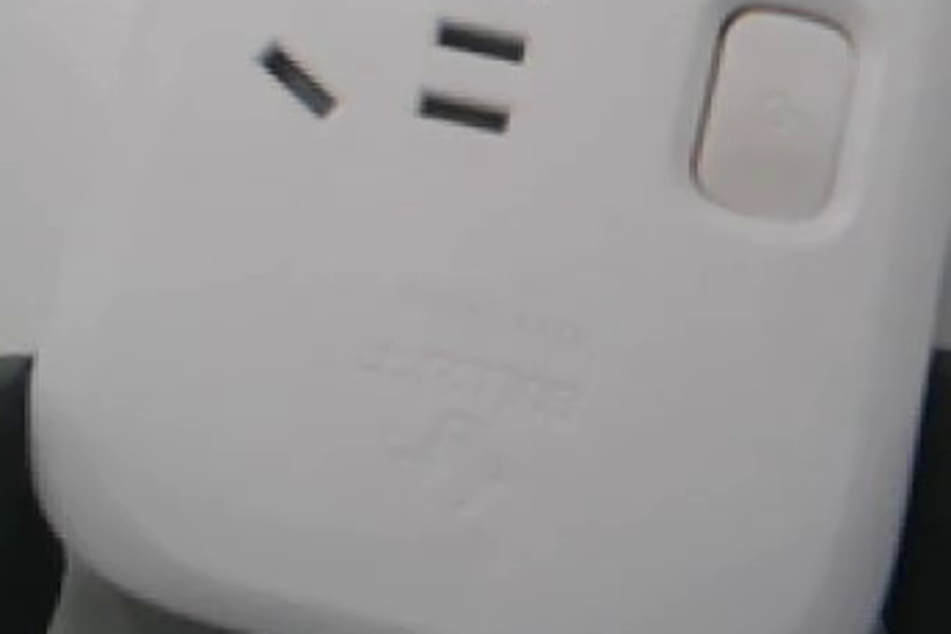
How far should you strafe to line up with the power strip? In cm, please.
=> 0.1 centimetres right
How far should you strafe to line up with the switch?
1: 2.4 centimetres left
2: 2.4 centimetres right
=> 2
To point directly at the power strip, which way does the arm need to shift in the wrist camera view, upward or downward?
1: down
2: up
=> 2
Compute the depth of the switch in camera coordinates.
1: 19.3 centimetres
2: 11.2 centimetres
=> 2
